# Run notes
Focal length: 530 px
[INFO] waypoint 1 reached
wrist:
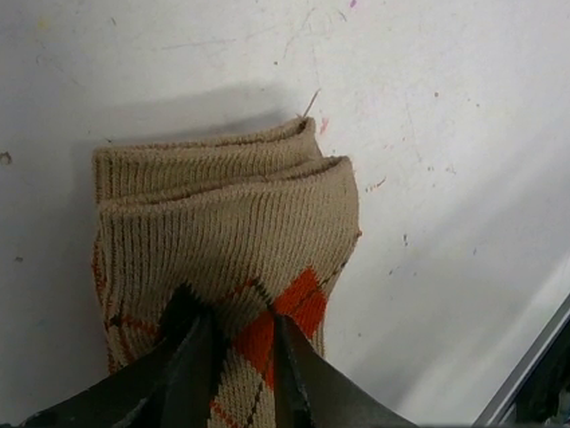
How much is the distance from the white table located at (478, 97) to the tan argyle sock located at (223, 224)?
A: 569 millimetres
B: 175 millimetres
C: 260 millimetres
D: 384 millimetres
B
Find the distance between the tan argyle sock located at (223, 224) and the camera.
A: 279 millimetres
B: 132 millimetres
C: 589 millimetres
B
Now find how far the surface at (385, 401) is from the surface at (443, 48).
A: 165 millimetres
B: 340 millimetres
A
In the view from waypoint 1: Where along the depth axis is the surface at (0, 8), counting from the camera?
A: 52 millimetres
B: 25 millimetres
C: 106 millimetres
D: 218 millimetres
C
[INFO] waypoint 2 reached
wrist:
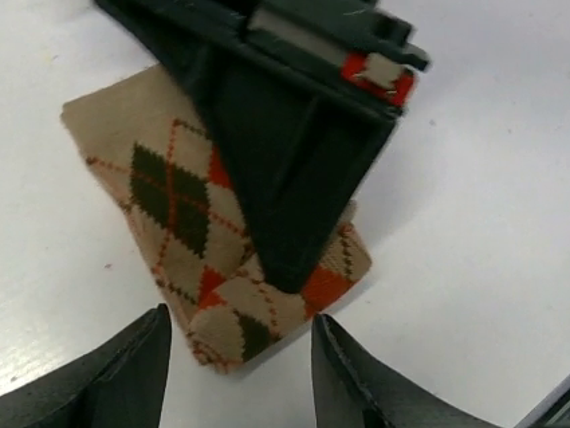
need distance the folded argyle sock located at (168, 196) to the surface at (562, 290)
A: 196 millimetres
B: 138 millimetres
A
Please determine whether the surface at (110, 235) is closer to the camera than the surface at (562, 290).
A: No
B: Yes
B
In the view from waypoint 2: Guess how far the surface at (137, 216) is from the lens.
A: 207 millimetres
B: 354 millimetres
A
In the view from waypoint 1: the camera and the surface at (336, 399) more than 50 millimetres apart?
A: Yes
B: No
A
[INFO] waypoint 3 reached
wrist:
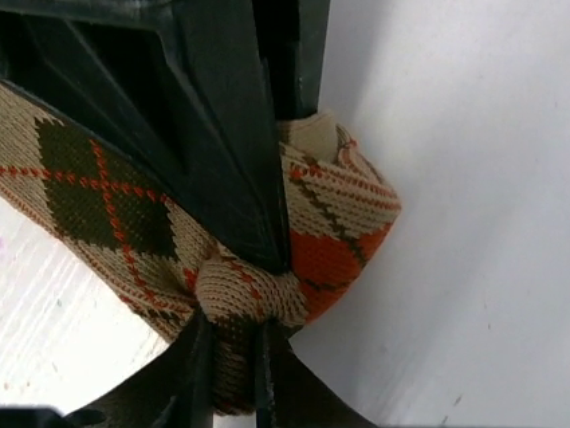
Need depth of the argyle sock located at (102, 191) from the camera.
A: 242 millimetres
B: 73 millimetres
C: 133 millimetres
C
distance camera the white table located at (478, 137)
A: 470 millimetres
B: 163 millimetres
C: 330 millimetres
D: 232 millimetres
B
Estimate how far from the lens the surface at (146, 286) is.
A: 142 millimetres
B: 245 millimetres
A
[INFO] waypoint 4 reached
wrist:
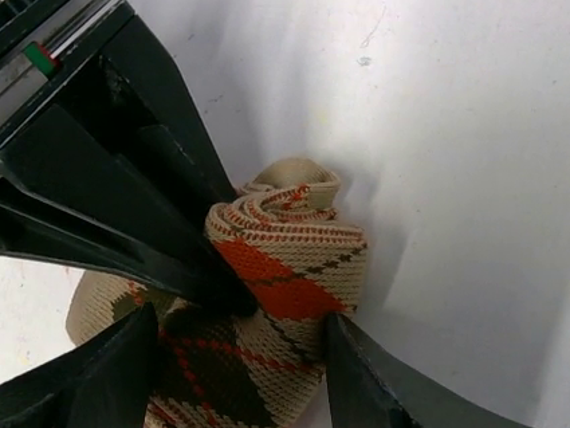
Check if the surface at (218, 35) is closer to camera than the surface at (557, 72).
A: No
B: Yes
A
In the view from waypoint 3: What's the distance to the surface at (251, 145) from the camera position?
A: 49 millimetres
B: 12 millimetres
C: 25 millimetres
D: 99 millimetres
D
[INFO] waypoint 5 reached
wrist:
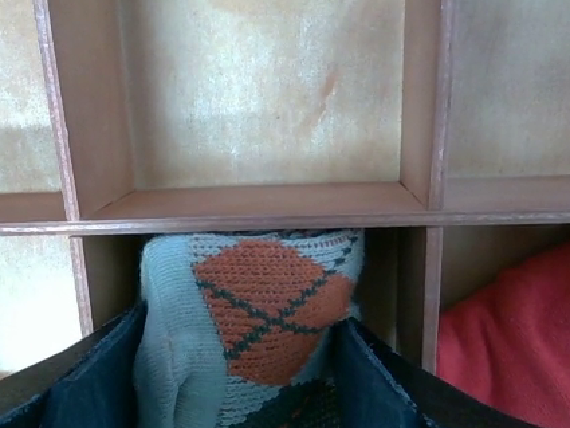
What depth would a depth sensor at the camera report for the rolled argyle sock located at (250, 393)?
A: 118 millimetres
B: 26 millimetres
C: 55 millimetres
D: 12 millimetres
A
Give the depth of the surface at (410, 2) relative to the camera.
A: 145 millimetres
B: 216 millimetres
A
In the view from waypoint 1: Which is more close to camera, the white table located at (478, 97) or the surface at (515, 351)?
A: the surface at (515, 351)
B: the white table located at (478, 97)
B
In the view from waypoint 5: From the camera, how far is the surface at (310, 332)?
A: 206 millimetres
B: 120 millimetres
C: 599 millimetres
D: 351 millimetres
B
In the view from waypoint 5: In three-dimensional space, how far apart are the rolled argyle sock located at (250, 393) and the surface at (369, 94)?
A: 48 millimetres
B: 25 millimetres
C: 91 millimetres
C
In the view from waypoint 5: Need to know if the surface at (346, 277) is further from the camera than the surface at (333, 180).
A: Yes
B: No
B
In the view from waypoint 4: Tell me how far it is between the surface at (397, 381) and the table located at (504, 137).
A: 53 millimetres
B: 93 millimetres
B
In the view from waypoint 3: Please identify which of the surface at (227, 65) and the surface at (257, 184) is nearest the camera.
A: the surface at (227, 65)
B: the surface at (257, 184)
A
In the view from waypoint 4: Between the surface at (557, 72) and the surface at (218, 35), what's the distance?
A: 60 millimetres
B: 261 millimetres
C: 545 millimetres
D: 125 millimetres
D
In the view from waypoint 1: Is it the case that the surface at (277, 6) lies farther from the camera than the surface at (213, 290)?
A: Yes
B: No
A
